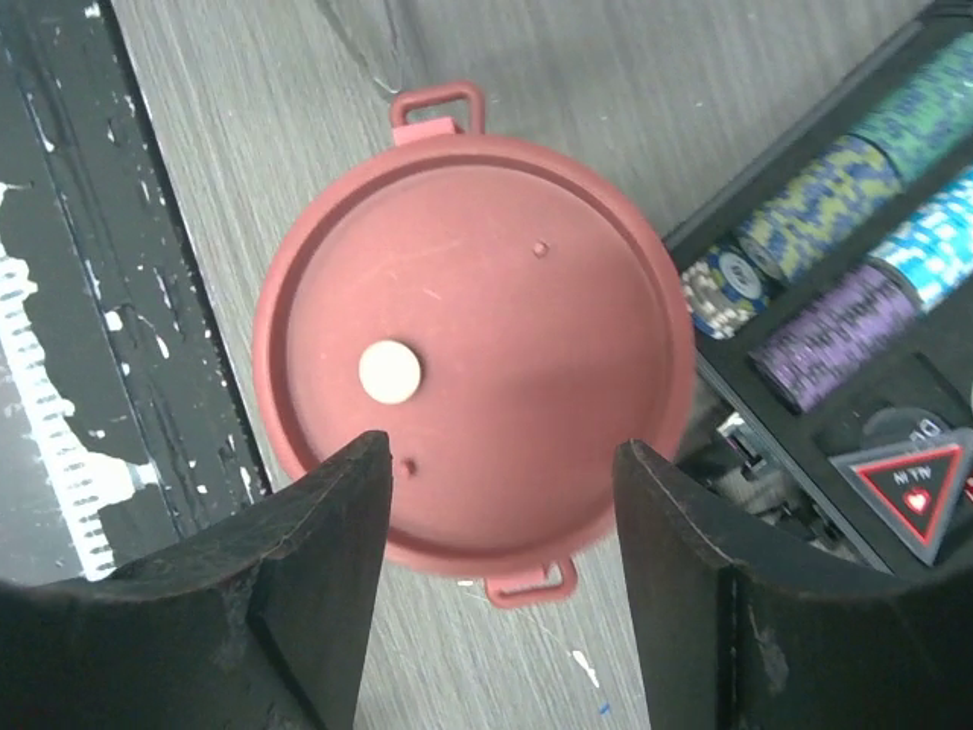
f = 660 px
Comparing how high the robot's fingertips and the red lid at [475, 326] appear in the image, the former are lower.
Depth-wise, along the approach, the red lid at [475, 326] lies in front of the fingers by 0.07 metres.
